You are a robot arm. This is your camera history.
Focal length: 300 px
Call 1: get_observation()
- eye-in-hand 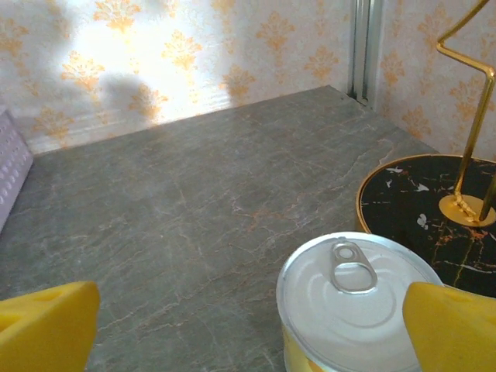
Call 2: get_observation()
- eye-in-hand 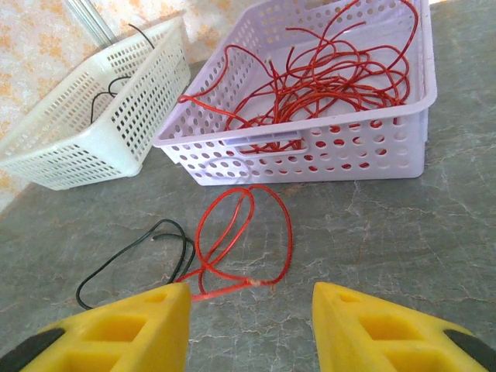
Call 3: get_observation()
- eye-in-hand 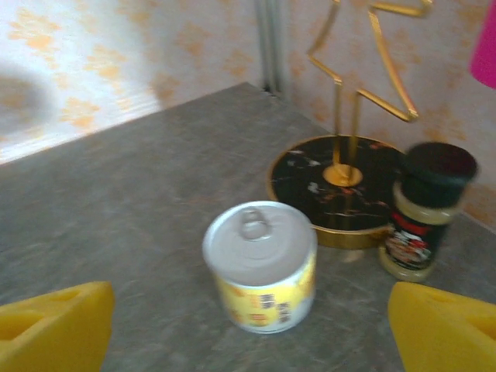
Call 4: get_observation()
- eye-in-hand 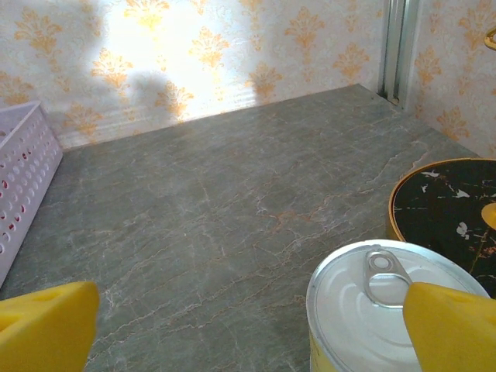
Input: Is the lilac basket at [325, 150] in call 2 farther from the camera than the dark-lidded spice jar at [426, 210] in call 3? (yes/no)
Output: yes
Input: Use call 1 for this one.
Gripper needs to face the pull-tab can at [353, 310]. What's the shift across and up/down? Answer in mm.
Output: 44 to the right; 34 down
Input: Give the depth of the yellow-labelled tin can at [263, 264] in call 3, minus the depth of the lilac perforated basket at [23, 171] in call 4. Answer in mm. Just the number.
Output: -134
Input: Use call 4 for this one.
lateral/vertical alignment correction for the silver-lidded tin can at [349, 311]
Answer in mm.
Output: 41 to the right; 32 down
